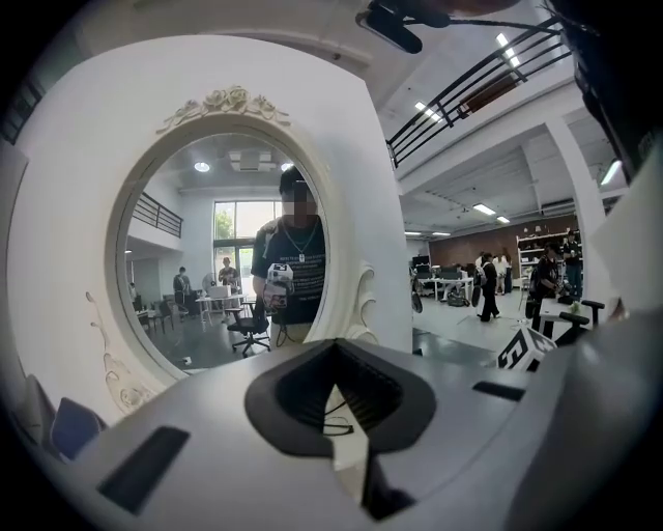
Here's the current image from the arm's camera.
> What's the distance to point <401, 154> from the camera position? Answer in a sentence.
The depth is 260 centimetres.
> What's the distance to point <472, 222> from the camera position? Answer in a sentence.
The depth is 421 centimetres.
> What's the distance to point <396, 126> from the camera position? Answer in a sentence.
The depth is 321 centimetres.
